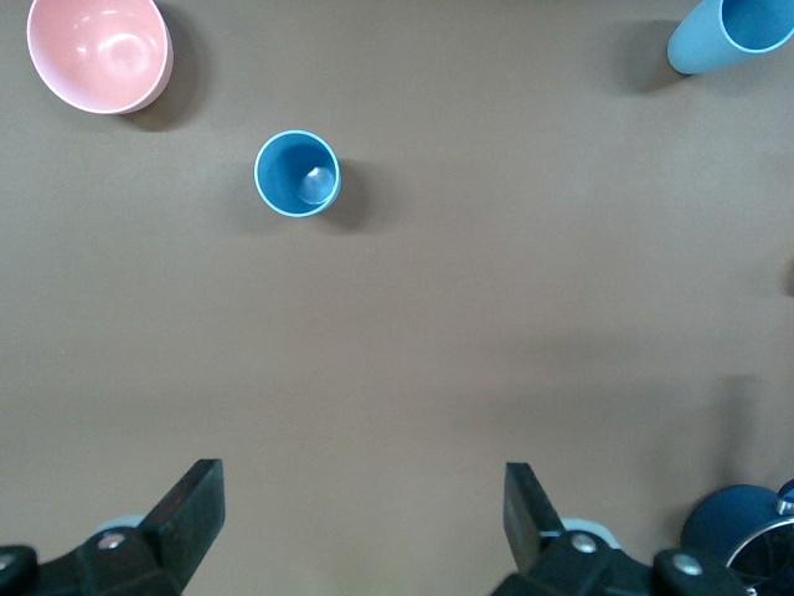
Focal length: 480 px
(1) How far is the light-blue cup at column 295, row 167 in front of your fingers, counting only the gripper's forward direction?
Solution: 15.0 in
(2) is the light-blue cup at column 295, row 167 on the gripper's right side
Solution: no
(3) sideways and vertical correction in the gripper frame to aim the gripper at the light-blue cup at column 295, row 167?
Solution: left by 3.9 in and up by 6.4 in
